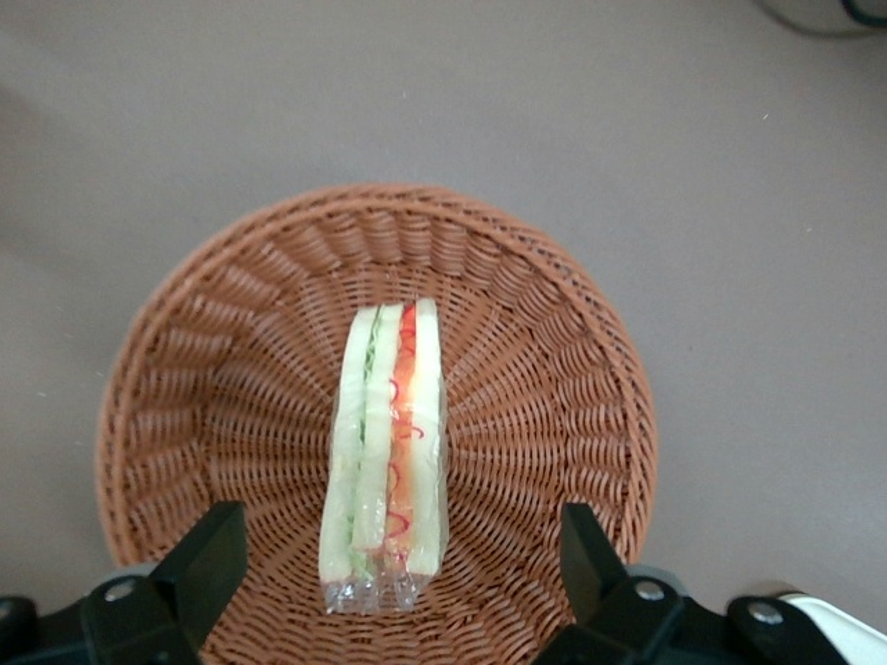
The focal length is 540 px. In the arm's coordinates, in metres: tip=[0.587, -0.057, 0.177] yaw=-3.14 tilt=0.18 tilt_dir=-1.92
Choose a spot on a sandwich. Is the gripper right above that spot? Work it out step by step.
Sandwich: at (384, 456)
Going straight down, the gripper lands at: (408, 462)
Error right in the picture ≈ -0.010 m
Error up in the picture ≈ 0.003 m
Picture right, in the arm's axes = (cos(yaw), sin(yaw)) = (cos(-3.14), sin(-3.14)) = (-1.000, -0.002)
Picture up, in the arm's axes = (-sin(yaw), cos(yaw)) = (0.002, -1.000)
Move = error right * picture right + error up * picture up = -0.010 * (-1.000, -0.002) + 0.003 * (0.002, -1.000) = (0.010, -0.003) m
Goal = tip + move = (0.587, -0.057) + (0.010, -0.003) = (0.597, -0.060) m
Distance to move = sqrt(0.010^2 + (-0.003)^2) = 0.010 m
Lined up (within 0.02 m)? 0.010 < 0.02, so yes
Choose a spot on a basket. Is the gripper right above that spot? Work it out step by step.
Basket: at (180, 376)
Going straight down, the gripper lands at: (408, 462)
Error right in the picture ≈ -0.127 m
Error up in the picture ≈ 0.034 m
Picture right, in the arm's axes = (cos(yaw), sin(yaw)) = (cos(-3.14), sin(-3.14)) = (-1.000, -0.002)
Picture up, in the arm's axes = (-sin(yaw), cos(yaw)) = (0.002, -1.000)
Move = error right * picture right + error up * picture up = -0.127 * (-1.000, -0.002) + 0.034 * (0.002, -1.000) = (0.127, -0.034) m
Goal = tip + move = (0.587, -0.057) + (0.127, -0.034) = (0.714, -0.091) m
Distance to move = sqrt(0.127^2 + (-0.034)^2) = 0.131 m
Lined up (within 0.02 m)? 0.131 >= 0.02, so no
